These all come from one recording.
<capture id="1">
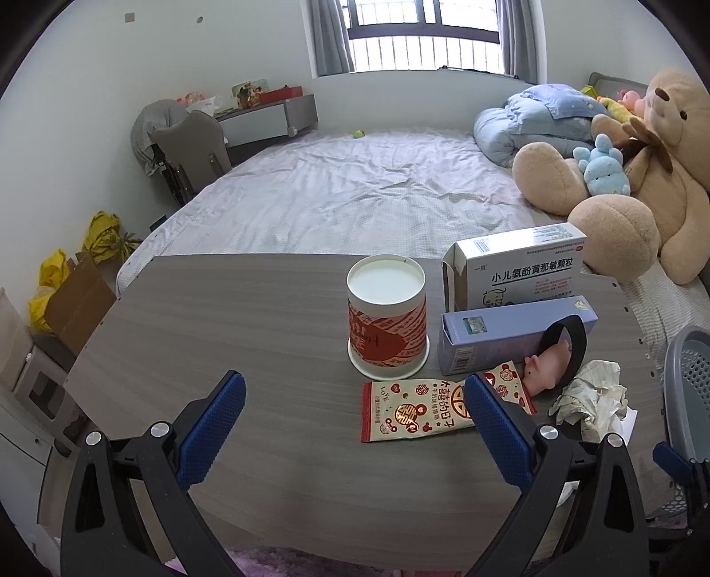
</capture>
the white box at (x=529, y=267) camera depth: 188 mm
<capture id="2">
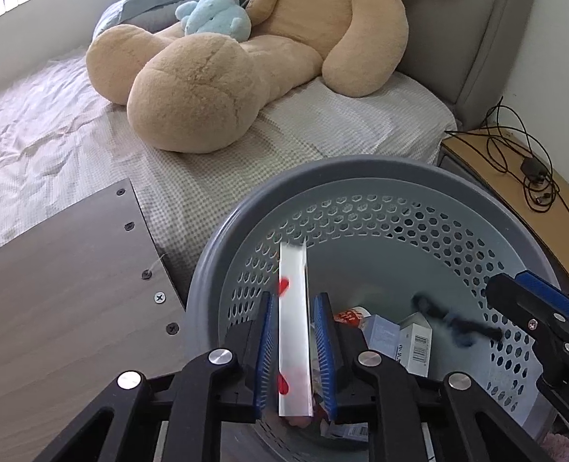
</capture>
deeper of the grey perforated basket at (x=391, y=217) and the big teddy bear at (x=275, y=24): the big teddy bear
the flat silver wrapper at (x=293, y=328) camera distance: 126 mm
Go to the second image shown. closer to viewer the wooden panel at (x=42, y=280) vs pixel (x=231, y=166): the wooden panel at (x=42, y=280)
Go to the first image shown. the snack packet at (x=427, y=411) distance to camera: 177 mm
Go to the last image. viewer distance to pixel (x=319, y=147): 479 mm
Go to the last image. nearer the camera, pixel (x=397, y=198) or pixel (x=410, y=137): pixel (x=397, y=198)
